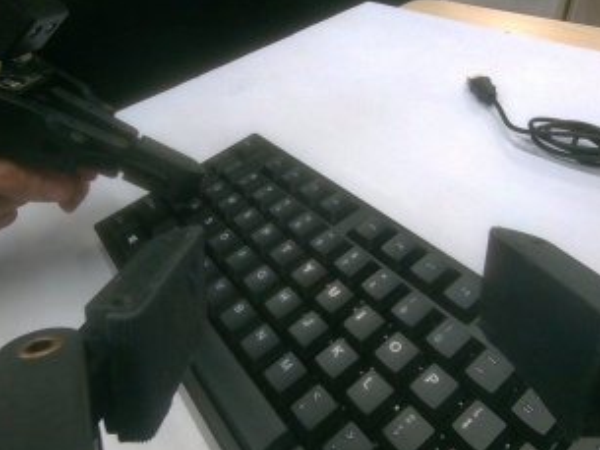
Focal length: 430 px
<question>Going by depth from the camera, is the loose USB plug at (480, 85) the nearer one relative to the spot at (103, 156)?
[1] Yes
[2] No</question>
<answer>2</answer>
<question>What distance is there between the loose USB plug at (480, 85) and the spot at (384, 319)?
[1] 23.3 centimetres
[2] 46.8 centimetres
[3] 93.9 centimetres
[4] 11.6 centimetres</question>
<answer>1</answer>
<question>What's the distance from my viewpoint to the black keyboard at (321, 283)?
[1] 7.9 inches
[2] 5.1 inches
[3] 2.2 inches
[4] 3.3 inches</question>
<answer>1</answer>
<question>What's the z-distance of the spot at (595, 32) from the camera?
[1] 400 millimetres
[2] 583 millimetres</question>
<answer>1</answer>
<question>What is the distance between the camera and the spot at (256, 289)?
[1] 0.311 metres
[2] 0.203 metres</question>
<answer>2</answer>
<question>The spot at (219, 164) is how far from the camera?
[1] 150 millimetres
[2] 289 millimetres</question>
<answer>2</answer>
